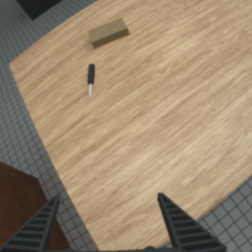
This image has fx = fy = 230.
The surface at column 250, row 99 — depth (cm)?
That's 37.5 cm.
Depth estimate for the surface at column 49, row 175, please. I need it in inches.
Somewhere near 45.1 in.
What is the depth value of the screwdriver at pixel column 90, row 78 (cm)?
Maybe 47.3 cm.
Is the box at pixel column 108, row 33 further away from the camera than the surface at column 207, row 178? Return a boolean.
True
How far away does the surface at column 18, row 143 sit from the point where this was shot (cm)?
The surface at column 18, row 143 sits about 130.3 cm away.
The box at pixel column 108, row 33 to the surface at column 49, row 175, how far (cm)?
I'd say 87.7 cm.
